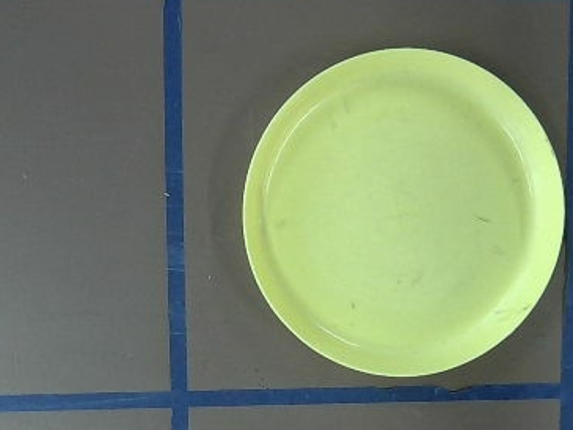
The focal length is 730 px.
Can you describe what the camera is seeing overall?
A round yellow-green plate rests on a dark grey-brown surface, towards the right of the view. Strips of blue tape cross the surface and divide it into sections, and the section on the left looks empty.
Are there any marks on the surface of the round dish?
Yes, it has several small dark scuffs and scratches scattered over it.
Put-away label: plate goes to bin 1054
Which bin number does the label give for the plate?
The label says the plate goes to bin 1054.
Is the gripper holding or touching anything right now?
No gripper fingers are visible in the photo, and nothing appears to be held.
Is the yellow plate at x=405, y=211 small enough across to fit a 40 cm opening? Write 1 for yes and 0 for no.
1
